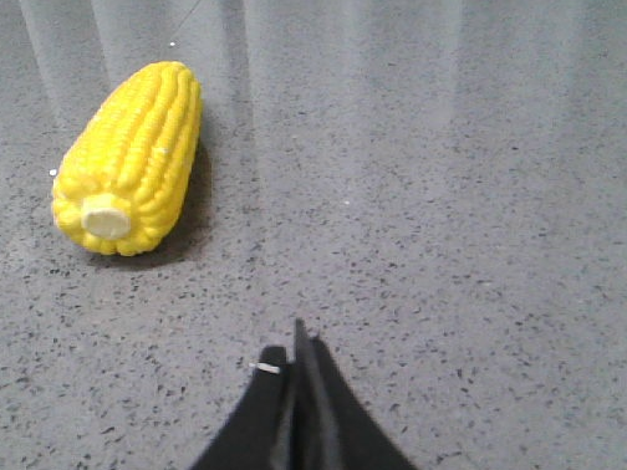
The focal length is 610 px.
| the spot at pixel column 141, row 244 distance from lens | 0.240 m |
| the spot at pixel column 230, row 332 depth | 0.214 m |
| viewer distance to the spot at pixel column 133, row 269 | 0.247 m |
| distance from the spot at pixel column 623, row 108 to the spot at pixel column 18, row 153 | 0.350 m |
| distance camera to the spot at pixel column 623, row 108 | 0.368 m |
| more distant of the spot at pixel column 524, row 404 / the spot at pixel column 330, row 204 | The spot at pixel column 330, row 204 |
| lens-to-spot at pixel column 18, row 153 distance | 0.341 m |
